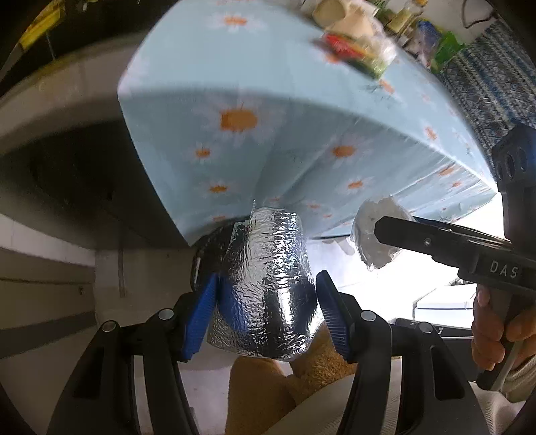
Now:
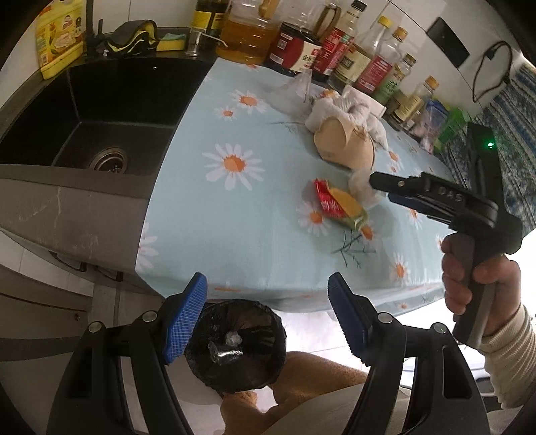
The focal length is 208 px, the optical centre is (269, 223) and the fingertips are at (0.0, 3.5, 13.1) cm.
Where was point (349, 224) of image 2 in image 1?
[368, 67]
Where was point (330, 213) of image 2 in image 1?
[345, 54]
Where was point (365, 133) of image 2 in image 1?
[362, 11]
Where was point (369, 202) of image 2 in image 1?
[382, 55]
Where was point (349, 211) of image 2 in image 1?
[366, 53]
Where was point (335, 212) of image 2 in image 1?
[351, 52]
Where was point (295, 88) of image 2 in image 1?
out of view
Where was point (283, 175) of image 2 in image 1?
[288, 30]
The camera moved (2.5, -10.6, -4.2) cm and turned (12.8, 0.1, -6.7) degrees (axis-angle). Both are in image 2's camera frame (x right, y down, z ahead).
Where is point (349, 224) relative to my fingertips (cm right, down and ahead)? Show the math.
Match in image 1: (368, 67)
Lens distortion: too large to triangulate
Depth by eye ≈ 21.2 cm
Right of the camera ≈ 8.7 cm
Down from the camera ≈ 0.1 cm
From the fingertips = (right, down, depth) − fingertips = (8.7, 0.1, 21.2) − (0.0, 3.5, 13.1) = (8.7, -3.4, 8.1) cm
Is that point where the fingertips would close? no
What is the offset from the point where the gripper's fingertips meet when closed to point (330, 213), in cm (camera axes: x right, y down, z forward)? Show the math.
Match in image 1: (345, 54)
Lens distortion: too large to triangulate
Depth by eye ≈ 21.1 cm
Right of the camera ≈ 6.5 cm
Down from the camera ≈ -1.1 cm
From the fingertips = (right, down, depth) − fingertips = (6.5, -1.1, 21.1) − (0.0, 3.5, 13.1) = (6.5, -4.6, 8.0) cm
Is that point where the fingertips would close? no
